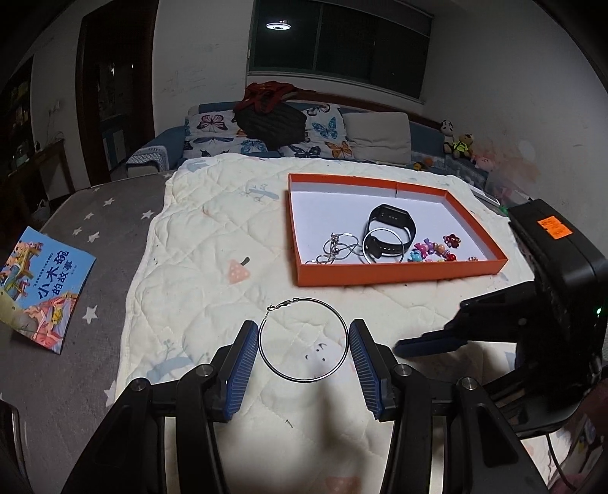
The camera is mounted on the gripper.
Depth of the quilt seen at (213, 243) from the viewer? The quilt seen at (213, 243) sits about 24.2 cm away.
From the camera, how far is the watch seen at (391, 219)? I'd say 29.9 cm.
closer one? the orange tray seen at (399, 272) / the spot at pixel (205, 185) It's the orange tray seen at (399, 272).
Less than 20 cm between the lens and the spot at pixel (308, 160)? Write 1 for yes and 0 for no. 0
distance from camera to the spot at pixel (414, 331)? The depth is 19.1 cm.
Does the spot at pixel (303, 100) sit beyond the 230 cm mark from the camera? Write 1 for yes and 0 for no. 0
